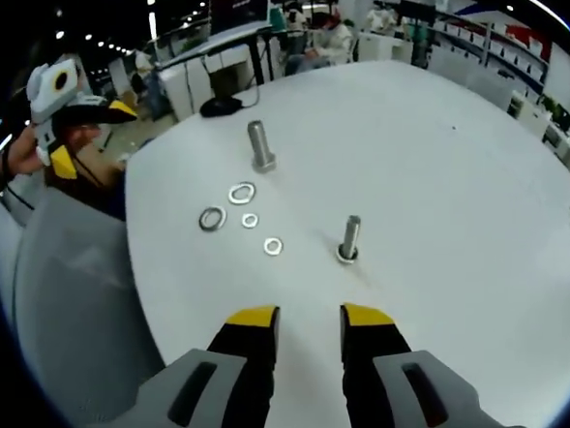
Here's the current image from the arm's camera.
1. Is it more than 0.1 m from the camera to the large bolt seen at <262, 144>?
Yes
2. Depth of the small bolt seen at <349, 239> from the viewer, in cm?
15.1
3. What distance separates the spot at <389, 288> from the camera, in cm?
15.4
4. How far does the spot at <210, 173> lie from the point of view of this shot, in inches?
11.3
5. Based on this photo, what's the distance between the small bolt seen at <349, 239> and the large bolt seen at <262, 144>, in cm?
15.8
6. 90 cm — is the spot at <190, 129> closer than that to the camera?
Yes
